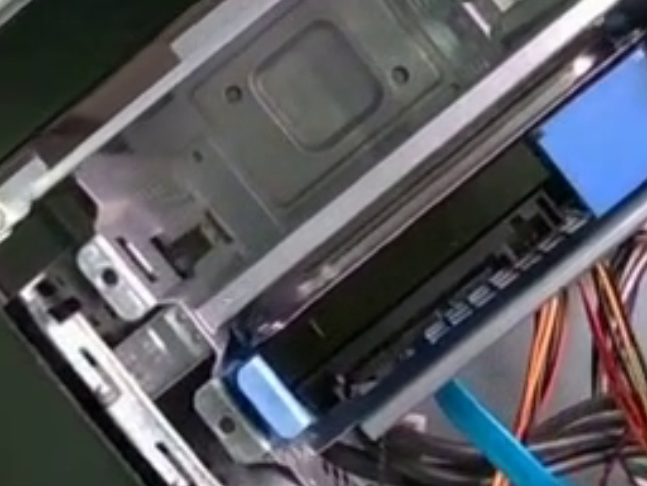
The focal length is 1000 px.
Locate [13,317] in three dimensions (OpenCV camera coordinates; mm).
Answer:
(-57, 14, 182)

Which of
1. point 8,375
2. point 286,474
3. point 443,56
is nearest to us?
point 8,375

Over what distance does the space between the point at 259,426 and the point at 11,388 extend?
47mm

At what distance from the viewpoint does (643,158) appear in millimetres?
190

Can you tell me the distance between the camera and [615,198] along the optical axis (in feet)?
0.627

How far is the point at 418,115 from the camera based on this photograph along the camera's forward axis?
33.8 centimetres

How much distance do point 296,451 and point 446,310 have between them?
0.134 ft

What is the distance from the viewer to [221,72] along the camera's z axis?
0.338 meters

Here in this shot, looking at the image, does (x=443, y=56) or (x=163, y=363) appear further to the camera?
(x=443, y=56)

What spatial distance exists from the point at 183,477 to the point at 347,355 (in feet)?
0.127

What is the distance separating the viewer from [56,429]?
0.177 metres

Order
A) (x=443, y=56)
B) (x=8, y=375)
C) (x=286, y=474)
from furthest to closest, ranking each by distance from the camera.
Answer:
(x=443, y=56) → (x=286, y=474) → (x=8, y=375)

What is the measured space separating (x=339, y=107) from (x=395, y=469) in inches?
4.85

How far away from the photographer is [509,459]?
238mm

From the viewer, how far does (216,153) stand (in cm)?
34.0

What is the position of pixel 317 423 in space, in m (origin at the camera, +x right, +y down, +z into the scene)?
(-0.001, 0.035, 0.199)

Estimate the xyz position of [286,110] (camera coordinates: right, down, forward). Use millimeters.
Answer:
(-13, -46, 341)

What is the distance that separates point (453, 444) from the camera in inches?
11.02

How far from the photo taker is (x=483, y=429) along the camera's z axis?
239 mm

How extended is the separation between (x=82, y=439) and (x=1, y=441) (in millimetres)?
15

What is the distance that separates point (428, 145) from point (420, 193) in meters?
0.011

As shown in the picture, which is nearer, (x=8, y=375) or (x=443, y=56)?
(x=8, y=375)
